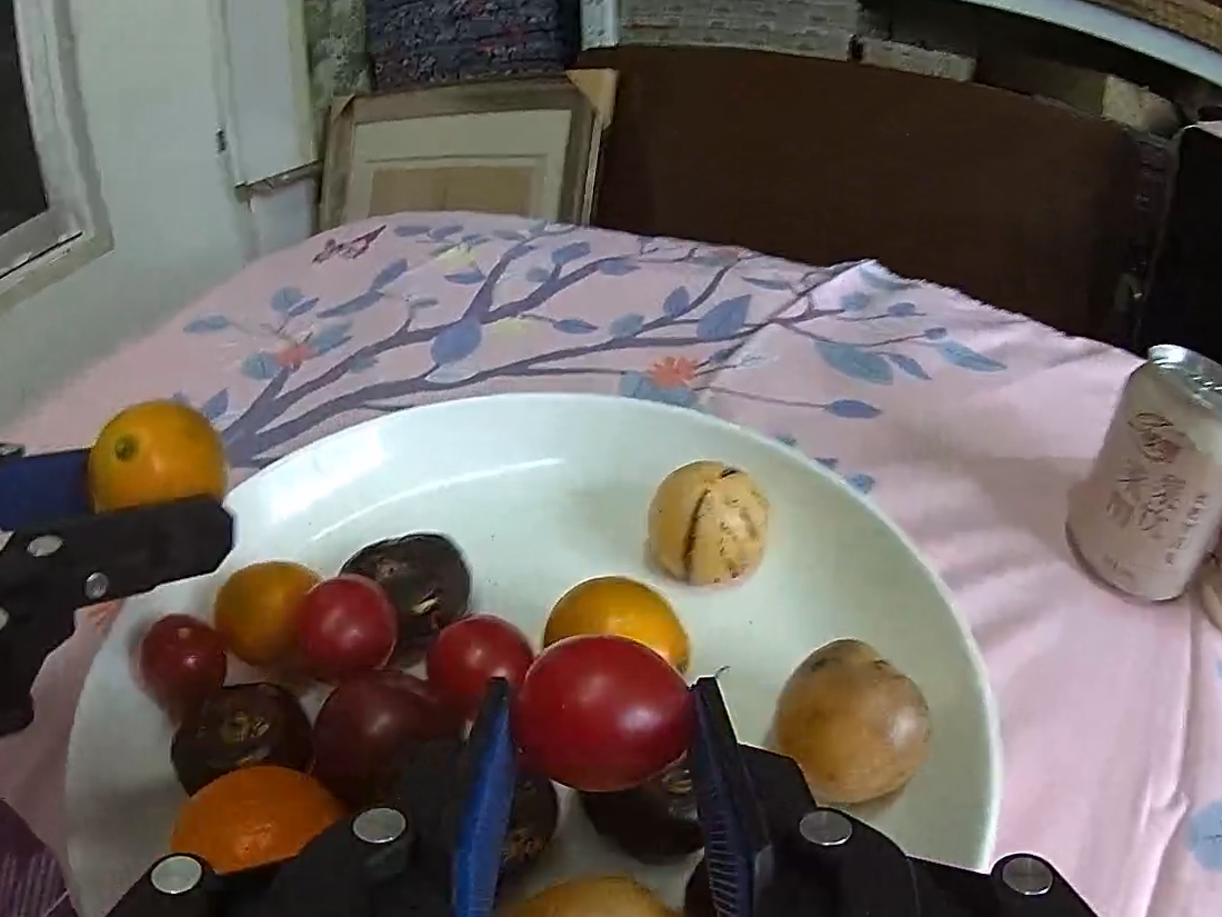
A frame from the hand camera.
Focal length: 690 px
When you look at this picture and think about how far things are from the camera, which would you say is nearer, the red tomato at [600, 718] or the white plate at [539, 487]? red tomato
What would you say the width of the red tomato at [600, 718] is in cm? 3.0
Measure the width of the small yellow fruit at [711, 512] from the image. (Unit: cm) 3.9
